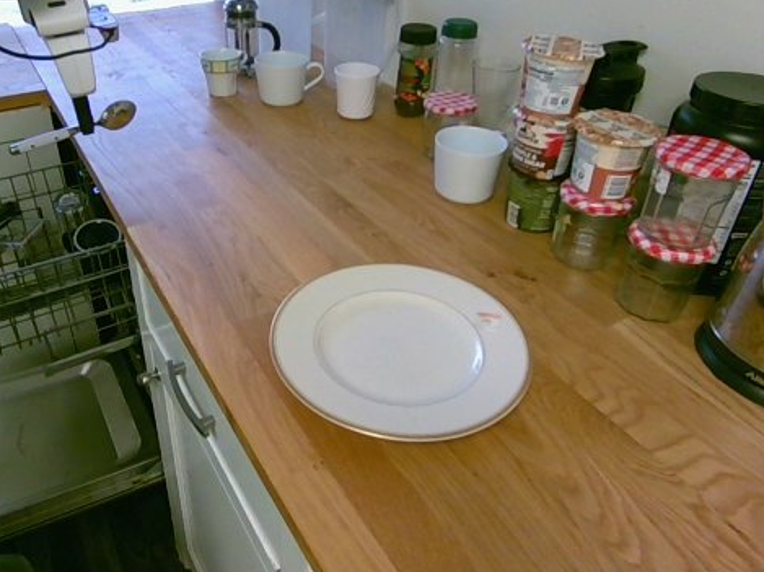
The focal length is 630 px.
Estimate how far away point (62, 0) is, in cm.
78.3
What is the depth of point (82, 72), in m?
0.79
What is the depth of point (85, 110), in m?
0.91
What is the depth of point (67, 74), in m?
0.79
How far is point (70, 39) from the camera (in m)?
0.78
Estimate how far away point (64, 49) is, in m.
0.77
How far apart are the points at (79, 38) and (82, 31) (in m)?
0.01
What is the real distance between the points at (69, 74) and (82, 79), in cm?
1.7
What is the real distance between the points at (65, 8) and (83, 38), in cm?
4.0
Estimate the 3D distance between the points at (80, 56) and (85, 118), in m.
0.15
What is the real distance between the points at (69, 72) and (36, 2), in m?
0.09
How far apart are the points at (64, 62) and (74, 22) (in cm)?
5.1
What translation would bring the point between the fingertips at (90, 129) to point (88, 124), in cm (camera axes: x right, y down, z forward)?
0.2, -0.5, -1.4
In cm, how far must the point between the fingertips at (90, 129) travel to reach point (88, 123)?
1.7
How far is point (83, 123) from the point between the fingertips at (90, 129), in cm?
2.0
